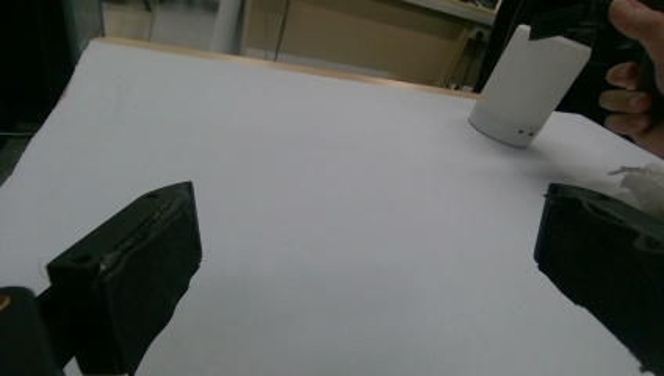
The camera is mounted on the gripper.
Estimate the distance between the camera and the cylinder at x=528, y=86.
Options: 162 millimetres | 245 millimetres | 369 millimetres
369 millimetres
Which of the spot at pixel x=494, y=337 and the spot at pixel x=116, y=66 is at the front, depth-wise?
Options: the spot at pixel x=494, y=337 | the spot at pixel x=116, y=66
the spot at pixel x=494, y=337
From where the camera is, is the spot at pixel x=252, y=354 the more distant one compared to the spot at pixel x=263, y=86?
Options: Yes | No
No
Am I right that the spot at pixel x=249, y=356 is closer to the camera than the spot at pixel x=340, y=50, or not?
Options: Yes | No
Yes
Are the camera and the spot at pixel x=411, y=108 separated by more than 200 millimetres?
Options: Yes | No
Yes
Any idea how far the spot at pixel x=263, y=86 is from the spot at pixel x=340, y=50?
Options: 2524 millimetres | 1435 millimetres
1435 millimetres
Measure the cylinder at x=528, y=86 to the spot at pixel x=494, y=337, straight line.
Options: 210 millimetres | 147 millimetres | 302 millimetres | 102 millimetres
302 millimetres
